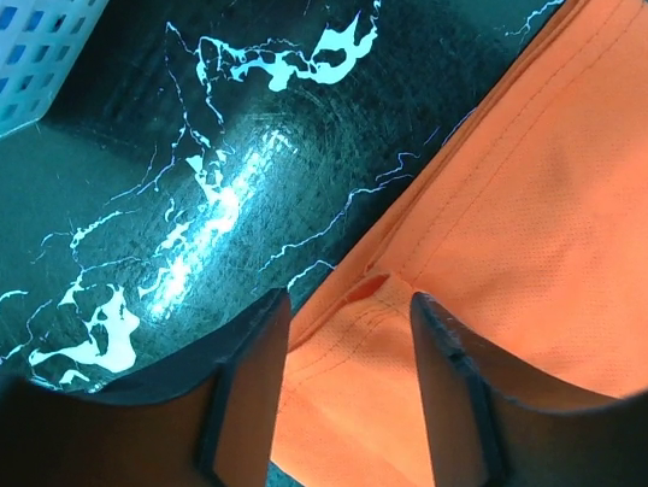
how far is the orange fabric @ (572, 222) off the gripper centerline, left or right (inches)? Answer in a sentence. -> It's 3.0 inches to the right.
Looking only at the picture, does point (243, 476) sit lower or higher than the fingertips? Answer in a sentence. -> In the picture, point (243, 476) appears lower than the fingertips.
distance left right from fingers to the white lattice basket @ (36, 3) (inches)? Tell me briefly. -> For the white lattice basket: 3.2 inches to the left.
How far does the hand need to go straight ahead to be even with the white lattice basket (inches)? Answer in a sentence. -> The white lattice basket is 1.7 inches ahead.
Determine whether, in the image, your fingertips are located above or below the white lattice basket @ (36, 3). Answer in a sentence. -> The fingertips appear below the white lattice basket @ (36, 3) in the image.
